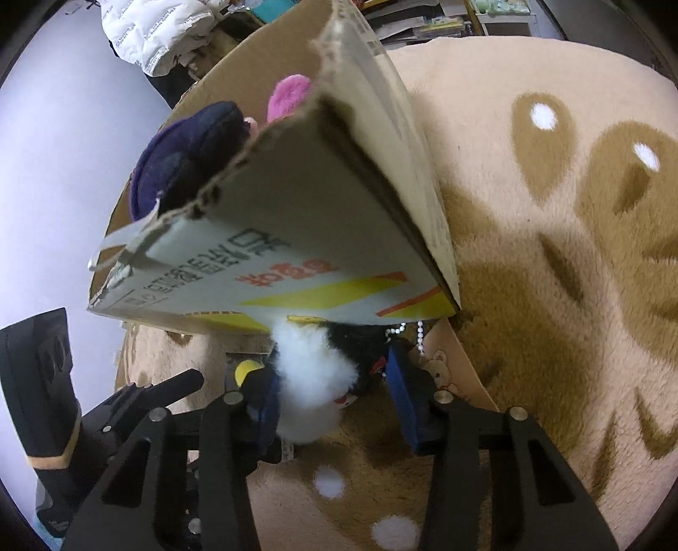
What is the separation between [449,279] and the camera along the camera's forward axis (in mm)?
77

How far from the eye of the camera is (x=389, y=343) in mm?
114

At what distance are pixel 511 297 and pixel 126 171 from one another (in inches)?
53.75

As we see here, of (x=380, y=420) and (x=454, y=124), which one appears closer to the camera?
(x=380, y=420)

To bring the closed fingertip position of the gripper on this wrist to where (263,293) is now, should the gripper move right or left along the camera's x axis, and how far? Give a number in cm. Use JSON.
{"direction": "left", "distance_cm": 2.2}

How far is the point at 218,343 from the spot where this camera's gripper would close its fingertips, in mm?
122

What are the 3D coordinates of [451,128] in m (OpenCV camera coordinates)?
(0.074, -0.100, 0.139)

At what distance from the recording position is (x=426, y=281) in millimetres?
66

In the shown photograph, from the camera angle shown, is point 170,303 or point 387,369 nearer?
point 170,303

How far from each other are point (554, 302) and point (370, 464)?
11.3 cm

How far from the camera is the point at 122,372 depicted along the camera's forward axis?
0.39 m

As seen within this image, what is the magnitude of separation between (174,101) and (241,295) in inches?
46.64

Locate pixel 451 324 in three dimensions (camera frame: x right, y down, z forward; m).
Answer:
(0.050, 0.019, 0.107)

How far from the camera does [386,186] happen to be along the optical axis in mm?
33

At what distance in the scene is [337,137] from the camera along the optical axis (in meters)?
0.03

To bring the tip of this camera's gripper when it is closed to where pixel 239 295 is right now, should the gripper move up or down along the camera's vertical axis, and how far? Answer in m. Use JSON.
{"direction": "up", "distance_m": 0.032}

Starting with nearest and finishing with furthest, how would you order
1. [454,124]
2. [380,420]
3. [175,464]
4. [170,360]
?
[175,464], [380,420], [454,124], [170,360]

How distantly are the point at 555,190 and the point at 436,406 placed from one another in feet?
0.38

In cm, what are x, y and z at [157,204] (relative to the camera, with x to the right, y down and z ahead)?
(-4.2, -1.8, 4.8)

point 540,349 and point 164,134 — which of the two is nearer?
point 164,134

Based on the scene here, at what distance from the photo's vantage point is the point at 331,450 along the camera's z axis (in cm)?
11.9

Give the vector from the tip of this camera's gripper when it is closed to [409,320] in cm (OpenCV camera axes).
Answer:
(3.0, -1.9, -1.8)

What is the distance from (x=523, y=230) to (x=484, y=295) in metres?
0.04

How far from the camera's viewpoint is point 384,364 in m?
0.12

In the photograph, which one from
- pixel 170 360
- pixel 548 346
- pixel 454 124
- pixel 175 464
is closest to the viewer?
pixel 175 464

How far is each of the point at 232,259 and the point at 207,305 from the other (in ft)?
0.15

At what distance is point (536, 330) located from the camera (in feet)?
0.28
